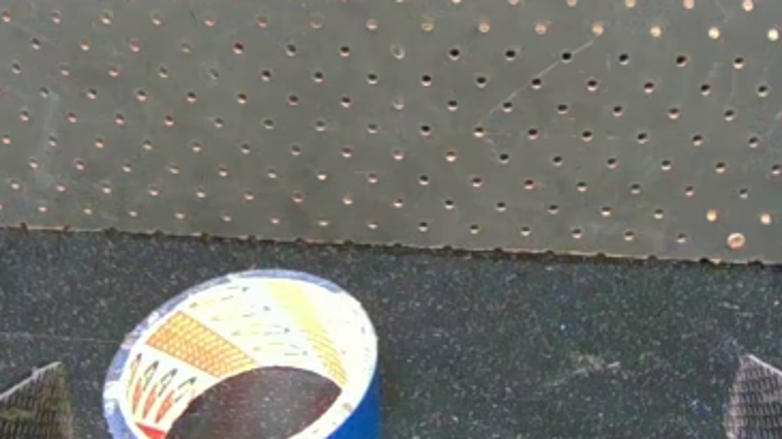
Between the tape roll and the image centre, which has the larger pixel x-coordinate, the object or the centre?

The centre

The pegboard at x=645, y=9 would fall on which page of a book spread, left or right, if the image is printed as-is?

Right

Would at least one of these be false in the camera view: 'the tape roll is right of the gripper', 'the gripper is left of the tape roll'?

Yes

